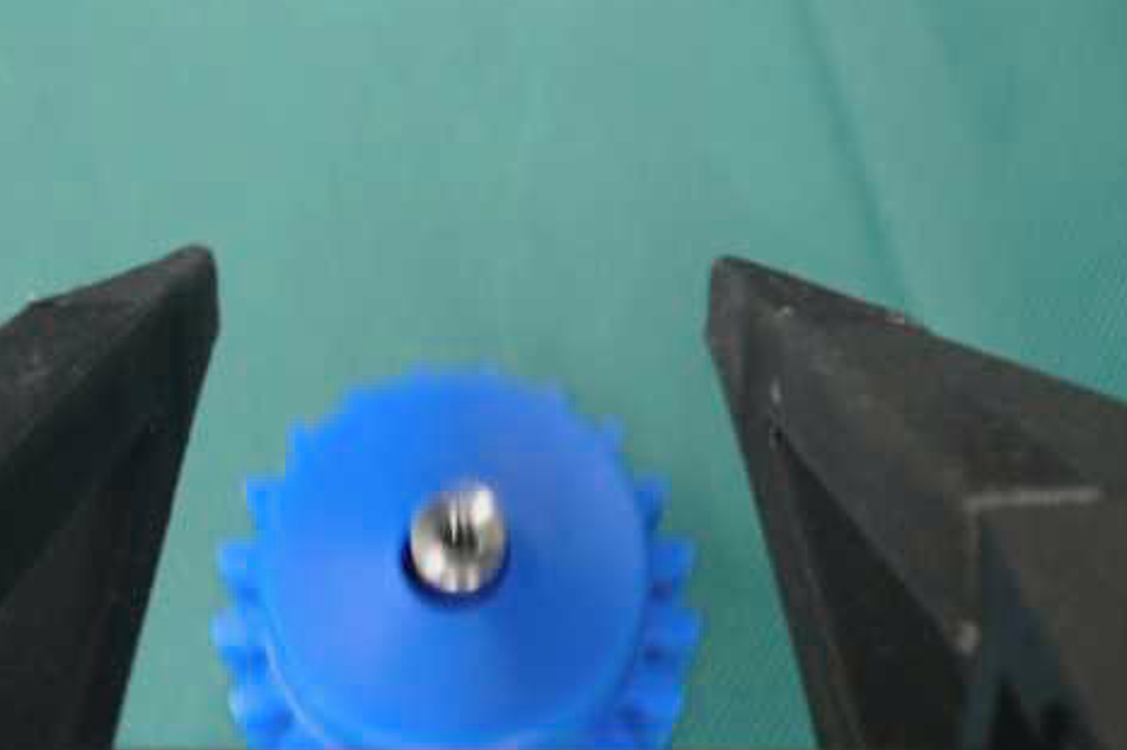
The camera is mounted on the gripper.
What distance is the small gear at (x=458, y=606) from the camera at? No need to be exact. ~19 centimeters
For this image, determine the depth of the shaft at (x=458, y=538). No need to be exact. ~19 centimeters
